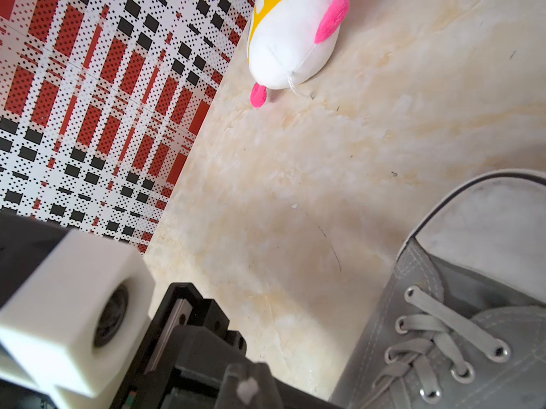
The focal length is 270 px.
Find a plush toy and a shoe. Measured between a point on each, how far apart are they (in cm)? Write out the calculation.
Plush toy: at (294, 27), depth ≈ 25.8 cm
Shoe: at (481, 363), depth ≈ 11.8 cm
Difference across the image ≈ 24.8 cm
Depth difference = 25.8 − 11.8 = 14.0 cm
Distance = √(difference across the image² + depth difference²) = √(24.8² + 14.0²) = 28.5 cm
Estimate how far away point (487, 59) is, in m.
0.18
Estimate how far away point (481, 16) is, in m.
0.20
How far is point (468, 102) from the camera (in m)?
0.19
